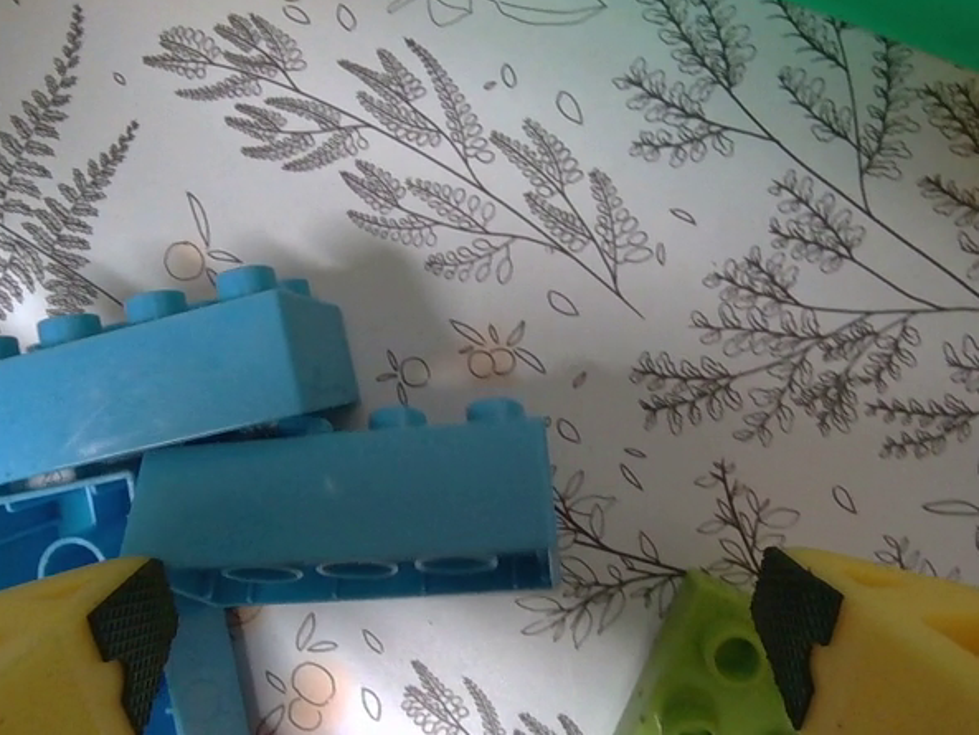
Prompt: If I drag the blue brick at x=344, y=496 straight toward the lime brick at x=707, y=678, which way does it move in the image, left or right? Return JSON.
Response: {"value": "right"}

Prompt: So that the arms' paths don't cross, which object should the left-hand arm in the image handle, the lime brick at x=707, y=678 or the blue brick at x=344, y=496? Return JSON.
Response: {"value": "the blue brick"}

